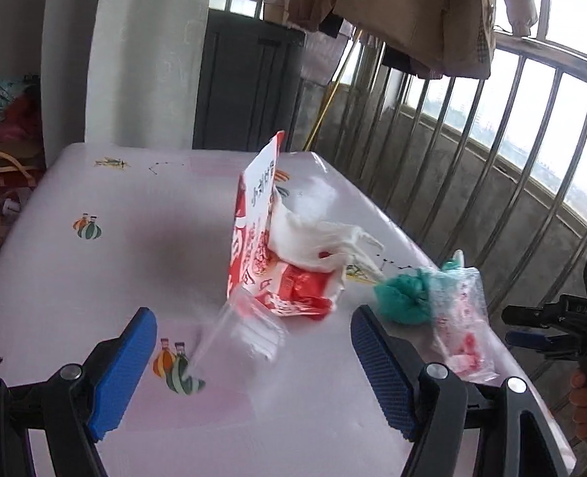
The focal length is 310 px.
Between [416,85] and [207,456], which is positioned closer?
[207,456]

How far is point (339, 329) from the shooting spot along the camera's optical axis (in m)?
0.293

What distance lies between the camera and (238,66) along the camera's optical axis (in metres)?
0.835

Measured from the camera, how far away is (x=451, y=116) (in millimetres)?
1079

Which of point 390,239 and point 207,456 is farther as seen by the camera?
point 390,239

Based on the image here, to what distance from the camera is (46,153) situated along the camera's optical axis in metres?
0.697

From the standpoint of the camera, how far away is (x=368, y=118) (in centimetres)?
160.9

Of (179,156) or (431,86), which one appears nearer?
(179,156)

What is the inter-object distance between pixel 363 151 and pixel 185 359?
1.622 meters

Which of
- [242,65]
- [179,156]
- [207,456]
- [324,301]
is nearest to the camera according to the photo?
[207,456]

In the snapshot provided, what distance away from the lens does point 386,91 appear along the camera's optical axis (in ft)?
4.776

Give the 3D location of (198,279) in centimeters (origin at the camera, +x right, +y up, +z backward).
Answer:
(-9.6, -4.2, -30.0)

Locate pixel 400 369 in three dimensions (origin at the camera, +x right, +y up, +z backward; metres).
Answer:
(0.032, -0.037, -0.079)

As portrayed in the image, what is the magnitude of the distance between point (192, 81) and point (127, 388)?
889 millimetres

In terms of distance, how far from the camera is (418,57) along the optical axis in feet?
2.619

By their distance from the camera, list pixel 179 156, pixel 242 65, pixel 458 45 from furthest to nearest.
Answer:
pixel 242 65
pixel 458 45
pixel 179 156

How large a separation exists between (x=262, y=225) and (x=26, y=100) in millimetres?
1134

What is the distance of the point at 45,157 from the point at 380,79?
161.7 centimetres

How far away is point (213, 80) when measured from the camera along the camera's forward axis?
83.4cm

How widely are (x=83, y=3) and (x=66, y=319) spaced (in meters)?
0.771

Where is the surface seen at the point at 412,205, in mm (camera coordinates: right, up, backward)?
(556, 147, -1340)

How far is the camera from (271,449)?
0.589 ft

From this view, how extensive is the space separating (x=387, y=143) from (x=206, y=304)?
1410 millimetres
